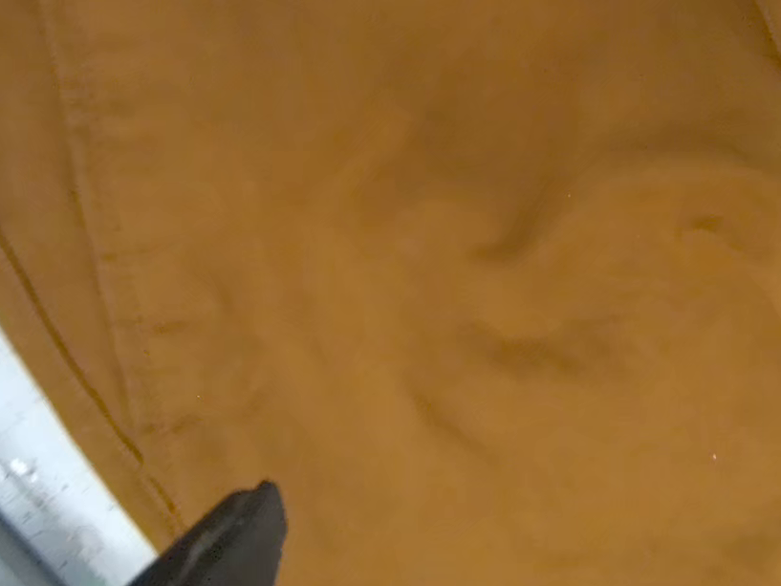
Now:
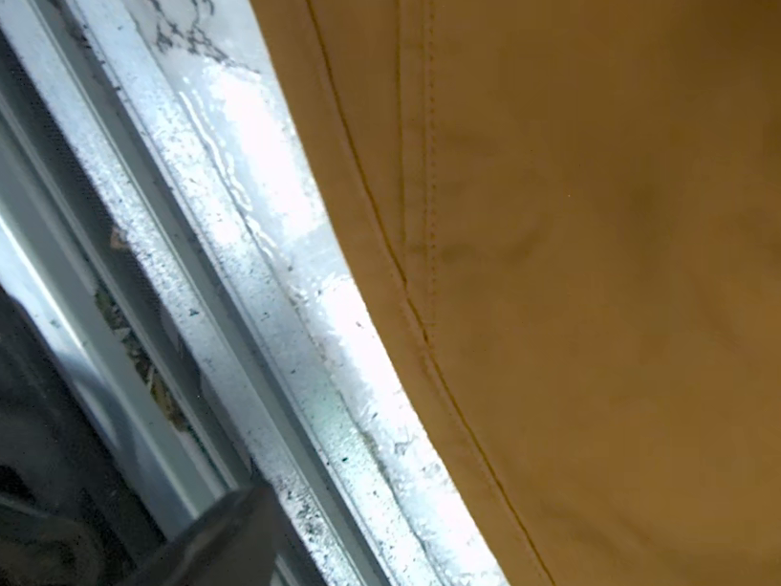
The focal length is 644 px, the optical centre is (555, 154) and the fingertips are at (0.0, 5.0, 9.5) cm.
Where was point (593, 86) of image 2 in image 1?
[284, 256]
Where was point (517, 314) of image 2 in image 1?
[257, 465]
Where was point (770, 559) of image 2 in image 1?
out of view
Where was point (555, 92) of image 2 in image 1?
[250, 268]
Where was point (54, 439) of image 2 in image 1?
out of view
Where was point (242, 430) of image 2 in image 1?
out of view
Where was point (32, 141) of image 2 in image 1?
out of view
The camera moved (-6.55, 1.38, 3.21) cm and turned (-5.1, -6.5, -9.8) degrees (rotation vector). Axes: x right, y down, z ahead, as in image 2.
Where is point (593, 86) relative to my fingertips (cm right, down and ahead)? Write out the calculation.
Match in image 1: (284, 256)
Lens distortion: small
With the camera's turn undone = (284, 256) rotated by (5.1, 6.5, 9.8) degrees = (360, 156)
Parallax in x = 360 - 593 = -233 px
Pixels from centre = 360 - 555 = -195 px
Depth = (focal length * move right - pixels from centre * move ahead) / parallax = (644 * (-6.55) - (-195) * 3.21) / (-233) = (-4218.2 - (-625.95)) / (-233) = -3592.25 / (-233) = 15.4 cm
Right of the camera = (x - centre x) * depth / focal length = (593 - 555) * 15.4 / 644 = 0.9 cm
Down from the camera = (y - centre y) * depth / focal length = (86 - 154) * 15.4 / 644 = -1.6 cm
Offset = (right, down, depth) - fingertips = (0.9, -1.6, 15.4) - (0.0, 5.0, 9.5) = (0.9, -6.6, 5.9) cm
Is that point where the fingertips would close? no
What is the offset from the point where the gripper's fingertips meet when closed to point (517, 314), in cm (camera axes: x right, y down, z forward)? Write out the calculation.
Match in image 1: (257, 465)
Lens distortion: small
With the camera's turn undone = (257, 465) rotated by (5.1, 6.5, 9.8) degrees = (310, 341)
Parallax in x = 310 - 517 = -207 px
Pixels from centre = 310 - 555 = -245 px
Depth = (focal length * move right - pixels from centre * move ahead) / parallax = (644 * (-6.55) - (-245) * 3.21) / (-207) = (-4218.2 - (-786.45)) / (-207) = -3431.75 / (-207) = 16.6 cm
Right of the camera: about -1.0 cm
Down from the camera: about 3.8 cm
Offset = (right, down, depth) - fingertips = (-1.0, 3.8, 16.6) - (0.0, 5.0, 9.5) = (-1.0, -1.2, 7.1) cm
Is that point where the fingertips would close? no
